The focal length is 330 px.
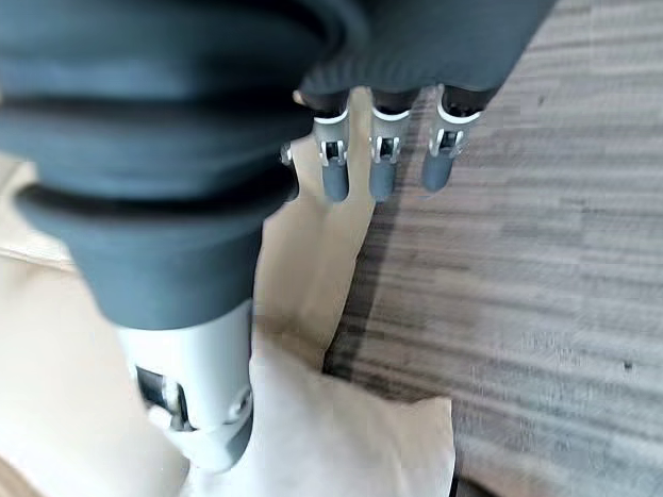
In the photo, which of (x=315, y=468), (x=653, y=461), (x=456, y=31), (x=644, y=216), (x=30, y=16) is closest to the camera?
(x=30, y=16)

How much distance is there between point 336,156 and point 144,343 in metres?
0.122

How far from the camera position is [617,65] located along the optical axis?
69.7cm

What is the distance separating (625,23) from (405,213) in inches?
23.58

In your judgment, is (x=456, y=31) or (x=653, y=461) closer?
(x=456, y=31)

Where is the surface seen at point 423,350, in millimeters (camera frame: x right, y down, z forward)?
(162, 181, 593)

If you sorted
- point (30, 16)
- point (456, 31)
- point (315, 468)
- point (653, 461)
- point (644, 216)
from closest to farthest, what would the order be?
point (30, 16), point (456, 31), point (315, 468), point (653, 461), point (644, 216)

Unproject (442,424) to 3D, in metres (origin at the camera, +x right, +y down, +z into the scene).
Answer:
(0.167, 0.266, 0.505)

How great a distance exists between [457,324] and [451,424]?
0.532 ft

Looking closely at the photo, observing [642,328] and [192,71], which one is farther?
[642,328]

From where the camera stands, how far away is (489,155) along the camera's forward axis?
72.1cm

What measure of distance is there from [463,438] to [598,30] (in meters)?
0.872

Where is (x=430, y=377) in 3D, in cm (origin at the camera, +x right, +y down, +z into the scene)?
(16.8, 21.9, 56.8)

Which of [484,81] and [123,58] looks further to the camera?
[484,81]

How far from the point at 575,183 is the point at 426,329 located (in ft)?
1.232

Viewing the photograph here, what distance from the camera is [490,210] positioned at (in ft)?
2.189

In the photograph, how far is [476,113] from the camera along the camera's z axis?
0.131 m

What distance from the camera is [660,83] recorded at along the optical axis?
65.1 cm

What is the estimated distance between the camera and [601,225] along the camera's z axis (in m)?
0.584

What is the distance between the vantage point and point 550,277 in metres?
0.576

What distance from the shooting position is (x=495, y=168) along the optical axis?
703 mm

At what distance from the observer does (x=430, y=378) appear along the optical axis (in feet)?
1.862

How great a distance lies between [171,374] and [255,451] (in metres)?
0.249
